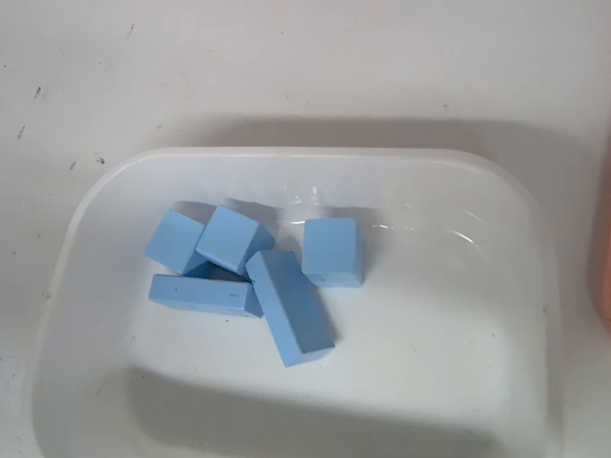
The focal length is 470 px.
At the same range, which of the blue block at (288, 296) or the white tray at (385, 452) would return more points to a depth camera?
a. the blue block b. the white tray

b

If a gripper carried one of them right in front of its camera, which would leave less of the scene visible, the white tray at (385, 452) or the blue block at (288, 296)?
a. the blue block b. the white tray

b

